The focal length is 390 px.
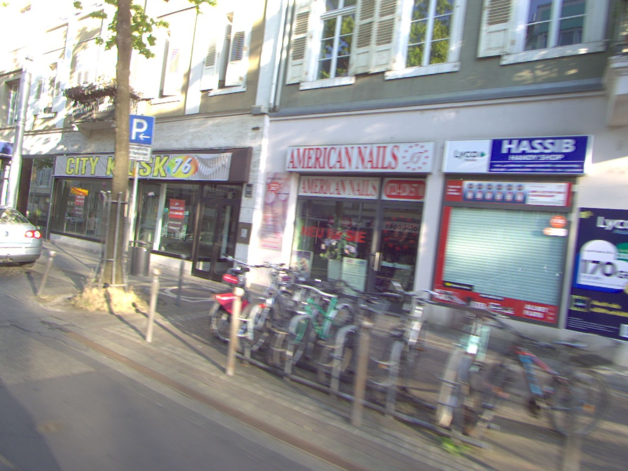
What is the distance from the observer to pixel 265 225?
33.3 feet

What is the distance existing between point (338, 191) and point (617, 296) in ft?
18.5

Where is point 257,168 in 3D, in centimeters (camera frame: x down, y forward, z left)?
(-167, 1013, 149)

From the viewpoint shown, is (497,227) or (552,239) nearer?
(552,239)

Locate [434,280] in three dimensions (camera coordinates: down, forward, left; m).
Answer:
(0.86, 7.74, -2.40)

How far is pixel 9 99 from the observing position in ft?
64.6

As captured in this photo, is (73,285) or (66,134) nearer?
(73,285)

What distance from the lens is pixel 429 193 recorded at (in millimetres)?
7942

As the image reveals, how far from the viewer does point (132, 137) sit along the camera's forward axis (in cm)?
811

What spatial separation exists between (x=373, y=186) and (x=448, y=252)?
228cm

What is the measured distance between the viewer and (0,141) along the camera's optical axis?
1780 centimetres

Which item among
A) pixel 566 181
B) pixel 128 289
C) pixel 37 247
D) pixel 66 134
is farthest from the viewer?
pixel 66 134

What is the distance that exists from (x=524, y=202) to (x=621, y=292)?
1990mm

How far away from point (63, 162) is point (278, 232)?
35.5 feet

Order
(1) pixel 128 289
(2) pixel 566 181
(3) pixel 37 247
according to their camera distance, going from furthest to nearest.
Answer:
1. (3) pixel 37 247
2. (1) pixel 128 289
3. (2) pixel 566 181

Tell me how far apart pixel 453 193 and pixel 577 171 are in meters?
2.02

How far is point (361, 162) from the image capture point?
861 centimetres

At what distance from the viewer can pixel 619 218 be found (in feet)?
20.7

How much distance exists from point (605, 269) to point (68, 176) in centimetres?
1704

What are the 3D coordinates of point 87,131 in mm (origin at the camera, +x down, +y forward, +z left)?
(-3731, 14430, 8485)

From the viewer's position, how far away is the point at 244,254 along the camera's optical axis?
33.3 feet

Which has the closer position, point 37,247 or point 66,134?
point 37,247

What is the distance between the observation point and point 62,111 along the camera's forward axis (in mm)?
16256
